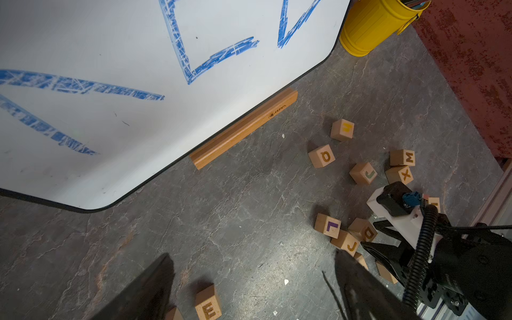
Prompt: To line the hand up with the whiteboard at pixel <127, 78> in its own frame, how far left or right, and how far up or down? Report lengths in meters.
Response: left 0.098 m and up 0.077 m

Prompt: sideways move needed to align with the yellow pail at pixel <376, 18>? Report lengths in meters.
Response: right 0.217 m

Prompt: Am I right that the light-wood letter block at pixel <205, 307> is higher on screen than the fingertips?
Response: no

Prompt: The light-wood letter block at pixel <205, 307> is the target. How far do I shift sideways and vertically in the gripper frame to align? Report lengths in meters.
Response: left 0.069 m and down 0.202 m

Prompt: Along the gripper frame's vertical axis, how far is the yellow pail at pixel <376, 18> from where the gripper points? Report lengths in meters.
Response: up 0.153 m

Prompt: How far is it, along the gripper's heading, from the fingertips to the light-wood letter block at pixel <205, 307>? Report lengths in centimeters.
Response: approx. 7.5 cm

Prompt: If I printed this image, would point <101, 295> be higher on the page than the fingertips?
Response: no

